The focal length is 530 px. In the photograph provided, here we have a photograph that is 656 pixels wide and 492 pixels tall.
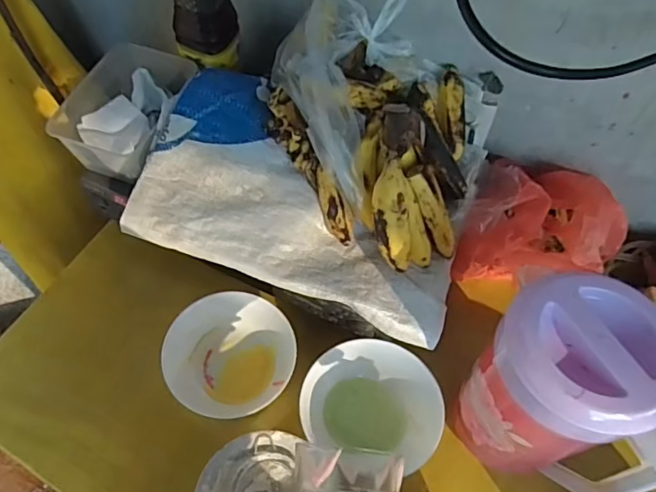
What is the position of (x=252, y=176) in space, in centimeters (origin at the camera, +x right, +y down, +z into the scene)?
(-8.6, -7.7, 58.6)

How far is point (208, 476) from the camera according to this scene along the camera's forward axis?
1.689ft

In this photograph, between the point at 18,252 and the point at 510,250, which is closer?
the point at 510,250

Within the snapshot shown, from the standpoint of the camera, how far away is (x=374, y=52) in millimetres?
561

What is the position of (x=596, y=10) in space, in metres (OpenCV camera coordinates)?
(0.248, -0.219, 0.527)

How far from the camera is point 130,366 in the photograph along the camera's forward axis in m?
0.616

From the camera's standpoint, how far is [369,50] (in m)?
0.562

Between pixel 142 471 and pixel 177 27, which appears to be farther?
pixel 177 27

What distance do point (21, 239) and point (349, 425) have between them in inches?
26.09

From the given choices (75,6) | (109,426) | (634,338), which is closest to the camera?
(634,338)

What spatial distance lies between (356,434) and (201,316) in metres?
0.225

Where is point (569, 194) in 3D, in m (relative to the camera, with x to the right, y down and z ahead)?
(0.284, -0.060, 0.660)

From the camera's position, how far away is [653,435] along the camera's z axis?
397 millimetres

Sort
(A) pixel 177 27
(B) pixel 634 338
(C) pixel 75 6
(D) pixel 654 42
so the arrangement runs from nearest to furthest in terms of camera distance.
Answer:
(B) pixel 634 338, (D) pixel 654 42, (A) pixel 177 27, (C) pixel 75 6

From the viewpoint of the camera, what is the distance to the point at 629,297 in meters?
0.423

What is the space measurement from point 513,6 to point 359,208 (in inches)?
9.77

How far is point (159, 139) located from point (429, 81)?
30.9 cm

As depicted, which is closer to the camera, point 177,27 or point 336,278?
point 336,278

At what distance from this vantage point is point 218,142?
59.2 cm

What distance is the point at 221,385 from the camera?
0.596 metres

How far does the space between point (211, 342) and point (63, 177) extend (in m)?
0.468

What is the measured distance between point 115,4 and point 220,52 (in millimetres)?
307

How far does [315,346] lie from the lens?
0.583m
